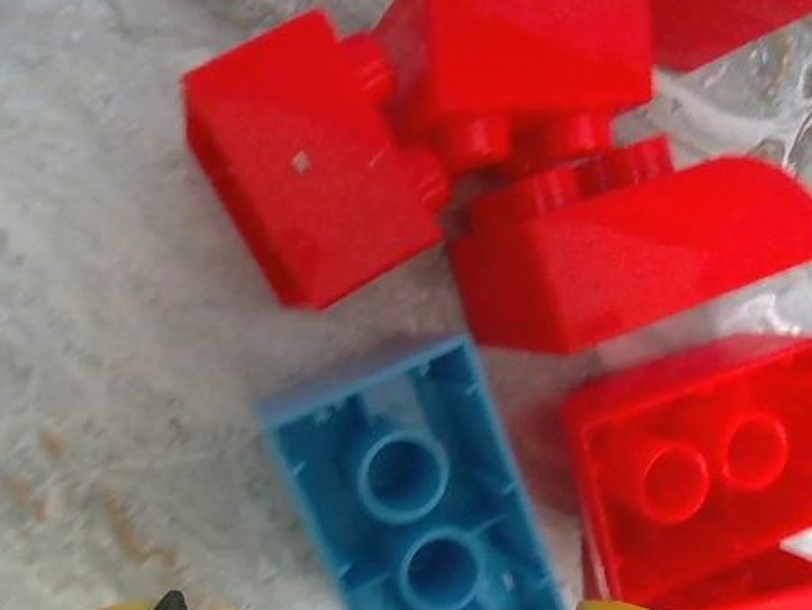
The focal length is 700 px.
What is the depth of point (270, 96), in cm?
8.2
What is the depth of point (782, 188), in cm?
9.9
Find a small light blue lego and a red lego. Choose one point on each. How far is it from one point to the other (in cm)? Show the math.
Small light blue lego: pixel (389, 445), depth ~ 10.6 cm
Red lego: pixel (330, 203), depth ~ 8.4 cm
Difference in the image plane ~ 3.3 cm
Depth difference = 10.6 - 8.4 = 2.2 cm
Straight-line distance = sqrt(difference in the image plane**2 + depth difference**2) = sqrt(3.3**2 + 2.2**2) = 4.0 cm
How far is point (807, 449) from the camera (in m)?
0.12
